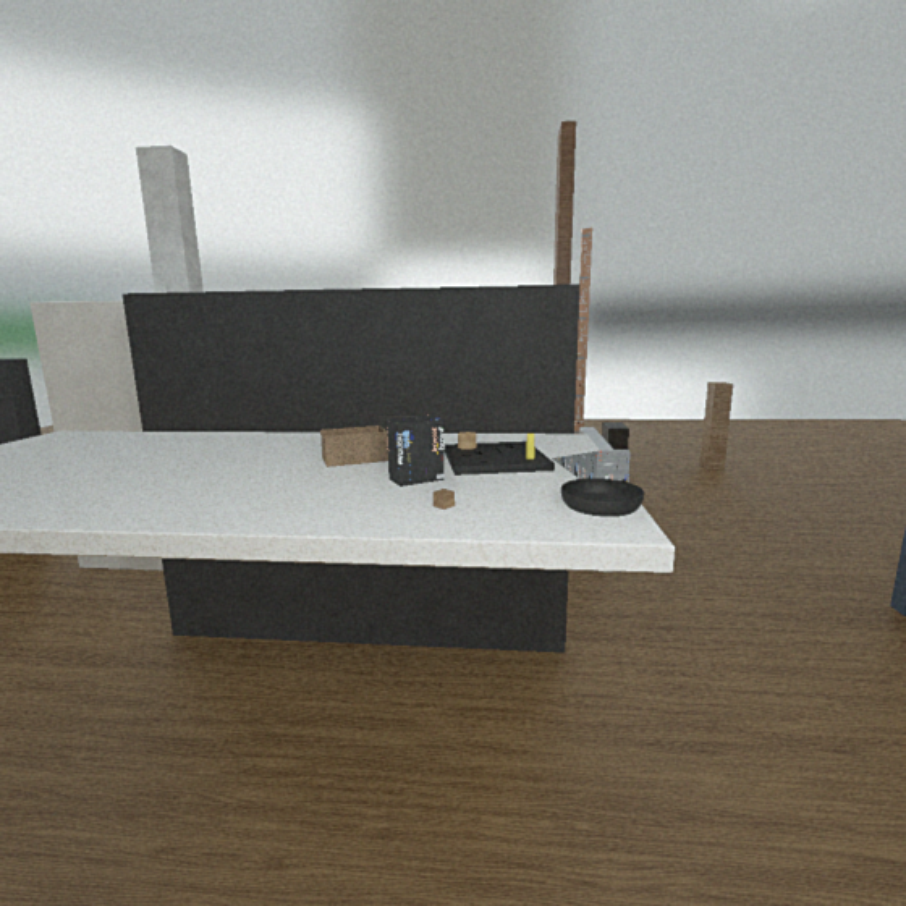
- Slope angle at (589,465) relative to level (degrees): 90
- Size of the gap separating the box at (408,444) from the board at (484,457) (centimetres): 2.4
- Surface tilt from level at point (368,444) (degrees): 90
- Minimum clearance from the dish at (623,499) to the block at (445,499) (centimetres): 12.8
